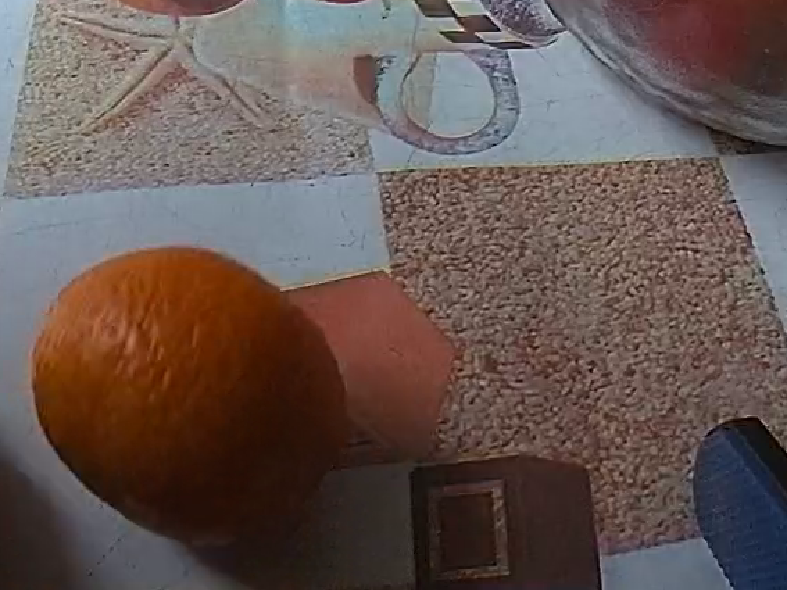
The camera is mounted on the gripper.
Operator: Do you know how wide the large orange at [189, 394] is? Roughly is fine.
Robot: 4 cm
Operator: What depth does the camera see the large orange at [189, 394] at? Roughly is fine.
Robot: 9 cm
